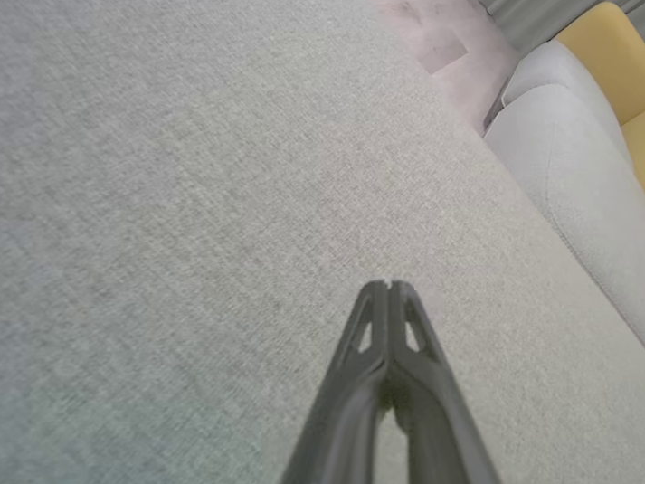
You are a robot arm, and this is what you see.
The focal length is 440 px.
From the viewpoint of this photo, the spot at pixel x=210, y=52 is 200 millimeters away.
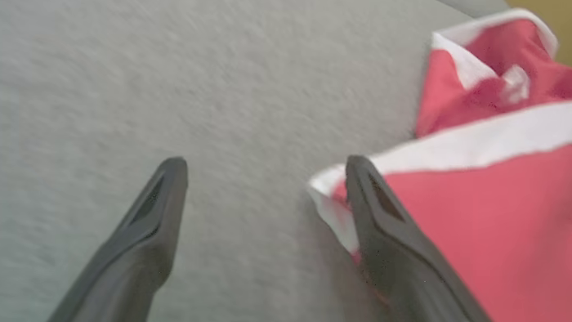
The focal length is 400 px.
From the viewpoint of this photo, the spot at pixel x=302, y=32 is 216 millimeters away.
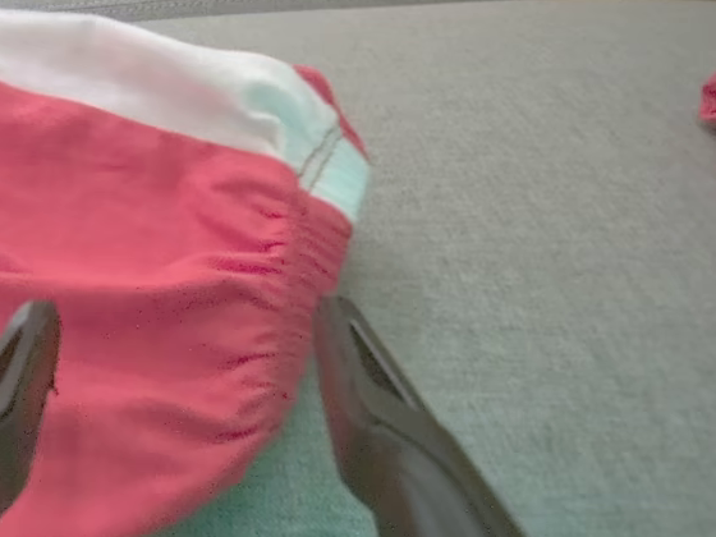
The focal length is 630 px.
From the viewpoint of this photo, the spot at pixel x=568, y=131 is 252 millimeters away.
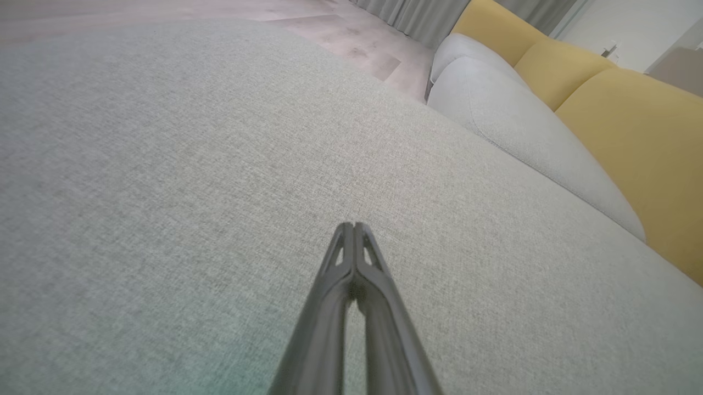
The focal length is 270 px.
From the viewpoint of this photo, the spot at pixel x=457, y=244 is 194 millimeters away.
